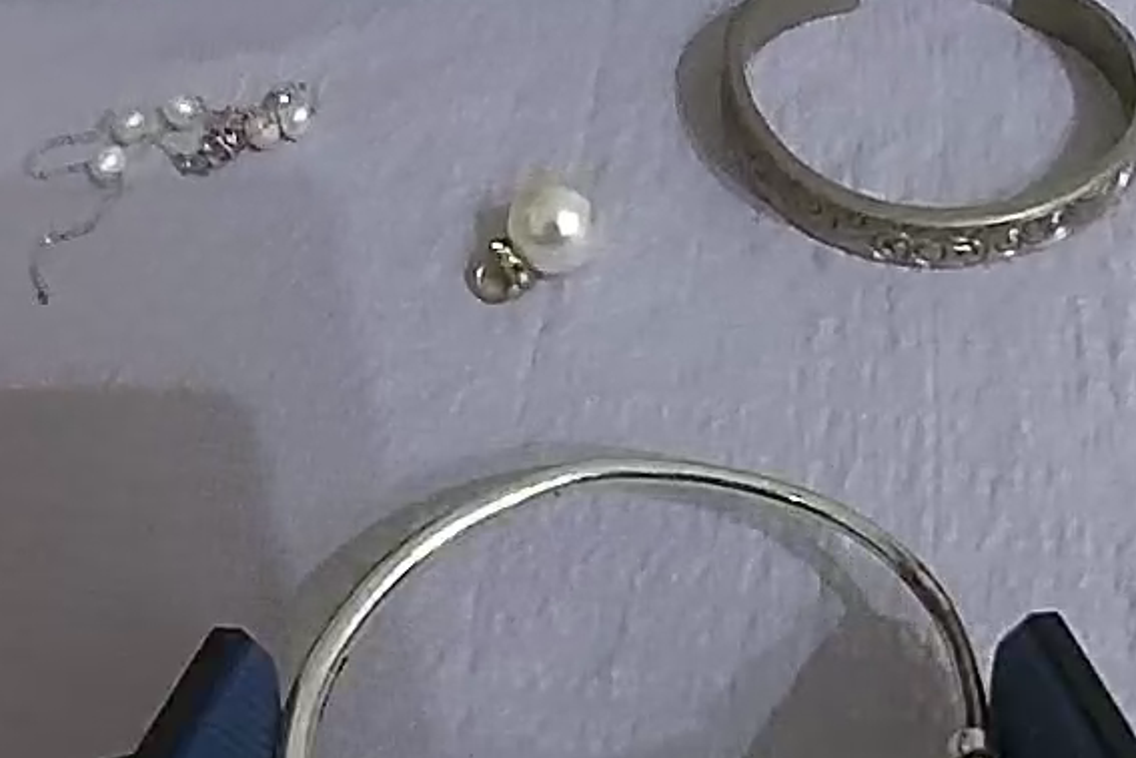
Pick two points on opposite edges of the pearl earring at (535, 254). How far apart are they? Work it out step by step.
Physical size ≈ 1.9 cm
Opposite edges: (507, 301), (576, 186)
Size in pixels = sqrt((576 - 507)^2 + (301 - 186)^2) = 134 px
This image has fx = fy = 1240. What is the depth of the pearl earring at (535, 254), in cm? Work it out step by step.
Depth = focal length * physical size / size in pixels = 1240 * 1.9 / 134 = 17.6 cm
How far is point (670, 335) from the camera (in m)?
0.165
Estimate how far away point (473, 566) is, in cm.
14.5
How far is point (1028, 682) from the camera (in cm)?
10.3
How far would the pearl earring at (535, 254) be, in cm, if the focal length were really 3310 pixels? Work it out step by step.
Depth = focal length * physical size / size in pixels = 3310 * 1.9 / 134 = 46.9 cm
